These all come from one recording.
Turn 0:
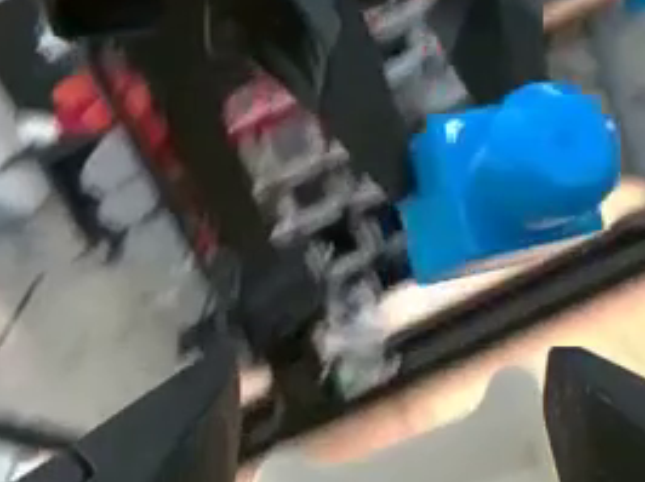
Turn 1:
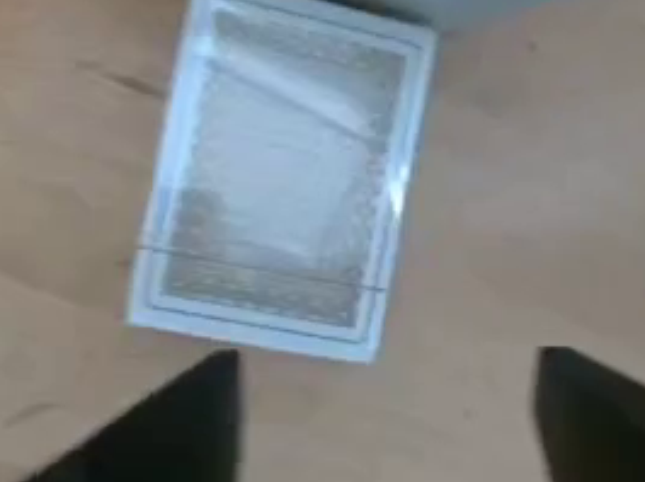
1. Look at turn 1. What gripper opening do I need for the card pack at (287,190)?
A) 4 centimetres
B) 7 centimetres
B
